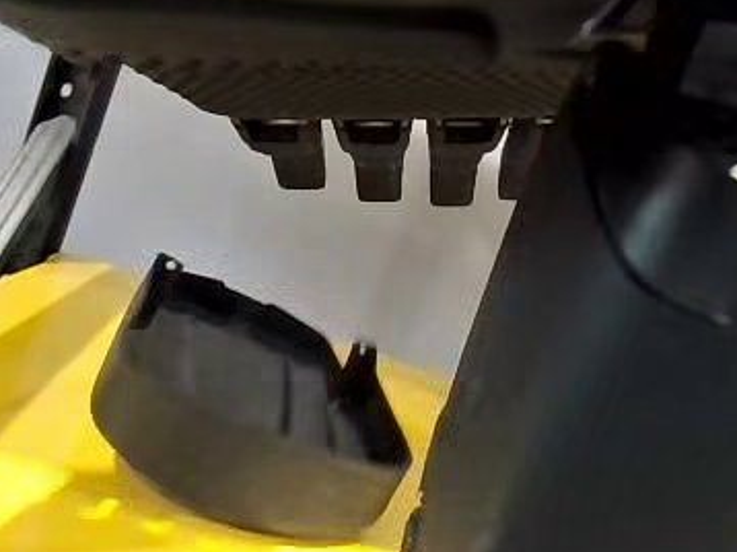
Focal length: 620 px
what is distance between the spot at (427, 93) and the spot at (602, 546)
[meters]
roughly 0.063 meters
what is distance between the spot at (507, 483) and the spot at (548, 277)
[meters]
roughly 0.026 meters
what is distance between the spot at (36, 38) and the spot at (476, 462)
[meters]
roughly 0.072 meters
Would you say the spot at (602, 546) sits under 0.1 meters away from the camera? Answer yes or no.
yes
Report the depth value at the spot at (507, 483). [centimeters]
I'd say 7.6 centimeters.
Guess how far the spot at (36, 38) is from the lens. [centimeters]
About 6.9 centimeters from the camera.
